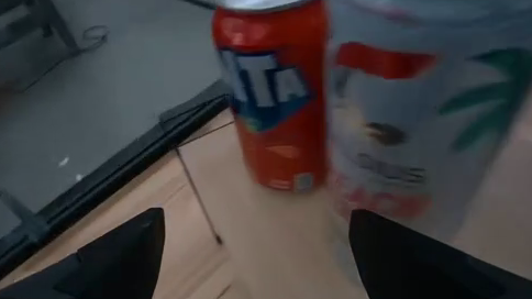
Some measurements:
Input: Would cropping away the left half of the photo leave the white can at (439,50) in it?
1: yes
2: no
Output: 1: yes
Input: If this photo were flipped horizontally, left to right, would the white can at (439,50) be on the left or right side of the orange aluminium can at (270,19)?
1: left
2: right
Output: 1: left
